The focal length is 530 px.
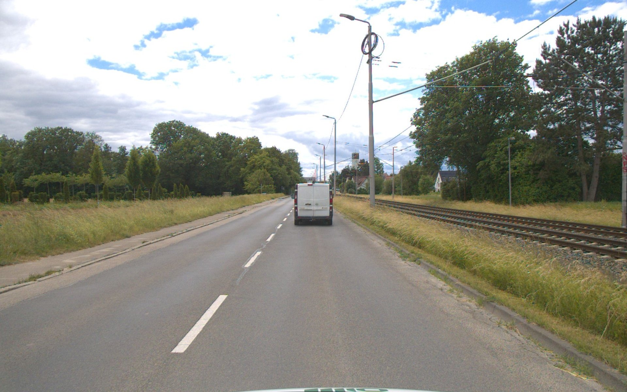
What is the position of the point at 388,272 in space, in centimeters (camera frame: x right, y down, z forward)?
(135, 148, 1027)

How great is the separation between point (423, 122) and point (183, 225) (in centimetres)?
4864

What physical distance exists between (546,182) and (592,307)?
45380 millimetres

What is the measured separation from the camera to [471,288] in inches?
327

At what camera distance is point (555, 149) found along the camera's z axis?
146 feet

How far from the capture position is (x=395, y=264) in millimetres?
11350

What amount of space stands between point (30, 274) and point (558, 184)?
45.5 m

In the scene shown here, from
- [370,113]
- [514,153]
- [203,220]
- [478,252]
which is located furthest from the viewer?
[514,153]

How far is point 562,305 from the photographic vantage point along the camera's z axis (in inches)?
256

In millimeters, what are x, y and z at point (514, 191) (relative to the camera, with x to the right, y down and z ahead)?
(19274, -90, 51784)

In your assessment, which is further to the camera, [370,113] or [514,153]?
[514,153]

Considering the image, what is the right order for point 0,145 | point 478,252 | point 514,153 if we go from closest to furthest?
point 478,252, point 0,145, point 514,153

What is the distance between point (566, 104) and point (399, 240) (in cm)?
3853

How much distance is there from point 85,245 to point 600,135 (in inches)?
1651

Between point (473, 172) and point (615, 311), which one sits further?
point (473, 172)

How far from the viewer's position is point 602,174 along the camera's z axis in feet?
156

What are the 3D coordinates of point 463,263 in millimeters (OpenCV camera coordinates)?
(2873, 1340, 10438)

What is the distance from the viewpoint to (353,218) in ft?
95.2

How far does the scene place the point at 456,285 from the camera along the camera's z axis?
8919mm

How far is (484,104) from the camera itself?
6028cm

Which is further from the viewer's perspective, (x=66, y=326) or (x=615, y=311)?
(x=66, y=326)

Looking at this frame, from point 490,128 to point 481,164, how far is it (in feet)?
34.3

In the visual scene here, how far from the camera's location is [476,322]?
632cm
